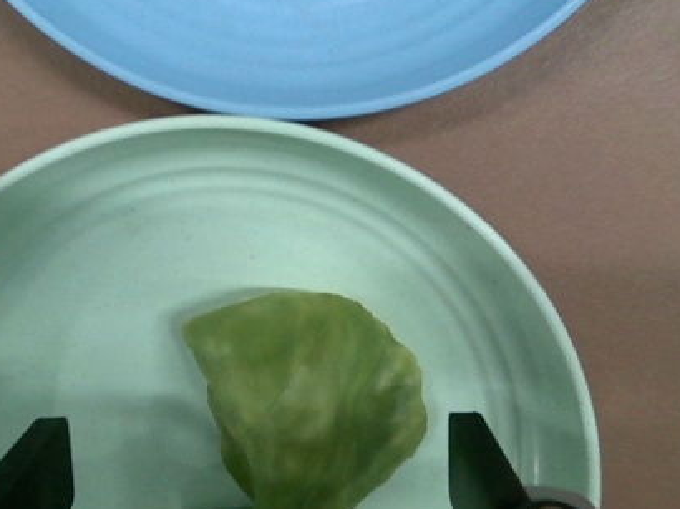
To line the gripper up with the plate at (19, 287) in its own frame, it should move 6.8 cm to the left and 3.1 cm up.
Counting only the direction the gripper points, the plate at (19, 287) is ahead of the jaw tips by 1.6 cm.
